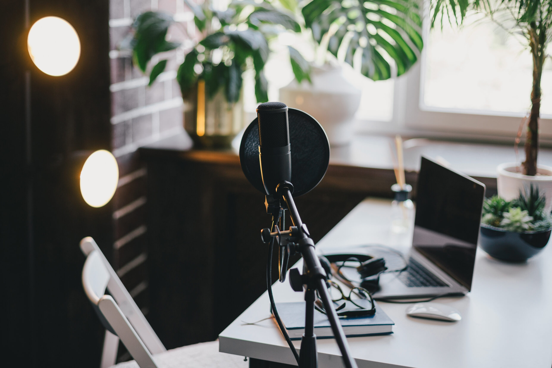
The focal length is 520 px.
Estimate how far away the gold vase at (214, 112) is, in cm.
184.4
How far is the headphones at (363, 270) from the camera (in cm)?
111.0
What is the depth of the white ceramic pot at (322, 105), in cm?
186.9
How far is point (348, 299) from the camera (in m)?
1.00
